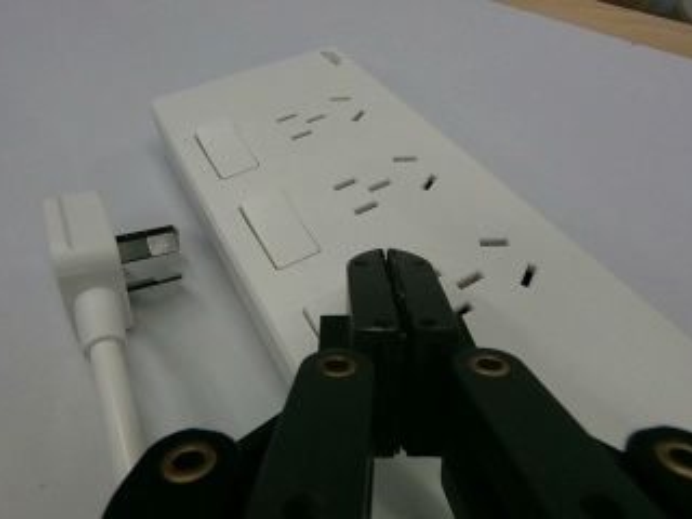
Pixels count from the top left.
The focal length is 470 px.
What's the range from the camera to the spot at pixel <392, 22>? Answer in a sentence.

It's about 279 millimeters away.

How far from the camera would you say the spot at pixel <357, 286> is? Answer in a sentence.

It's 90 millimeters away.

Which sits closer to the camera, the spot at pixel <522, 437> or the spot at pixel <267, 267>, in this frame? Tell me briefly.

The spot at pixel <522, 437>, it seems.

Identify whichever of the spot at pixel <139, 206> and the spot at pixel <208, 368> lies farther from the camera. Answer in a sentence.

The spot at pixel <139, 206> is more distant.

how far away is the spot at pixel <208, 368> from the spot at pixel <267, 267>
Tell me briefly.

About 36 millimeters apart.

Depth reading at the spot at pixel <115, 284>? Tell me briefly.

About 125 millimeters from the camera.

